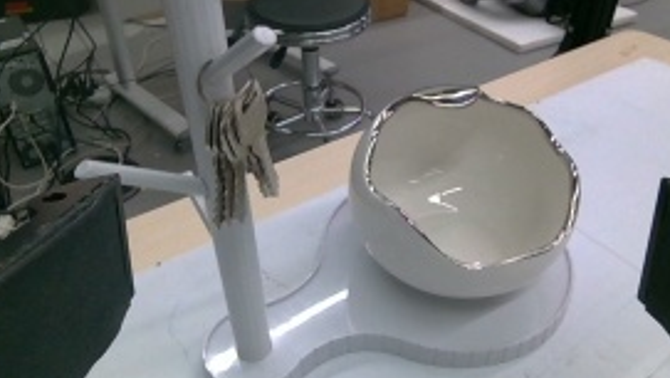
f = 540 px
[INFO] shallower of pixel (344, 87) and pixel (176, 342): Pixel (176, 342)
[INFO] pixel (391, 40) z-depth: 224cm
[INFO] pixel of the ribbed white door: Ribbed white door not found
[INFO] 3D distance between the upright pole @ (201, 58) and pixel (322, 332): 19cm
